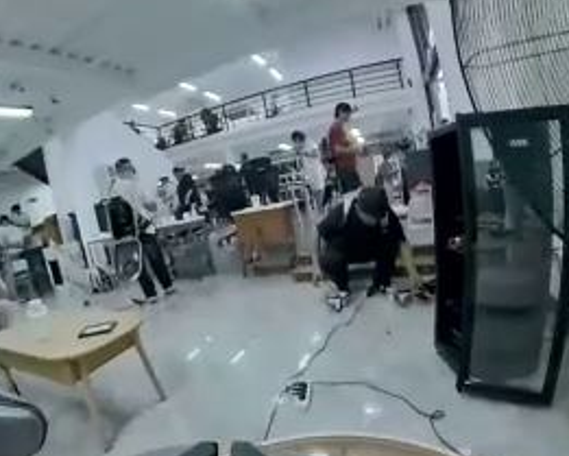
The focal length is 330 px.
Of the point at (273, 236) and the point at (114, 121), which sits deeper in the scene?
Answer: the point at (114, 121)
Please determine how far apart the point at (225, 332) and the point at (240, 249) are.
Answer: 1.61 m
What's the camera's distance to the point at (240, 249)?
Answer: 3.78 m
From the viewpoint of this shot, is the point at (70, 142) under 3 m away? Write 1 for yes and 0 for no.
Answer: 0
Estimate depth: the point at (77, 382).
Answer: 1.03 m
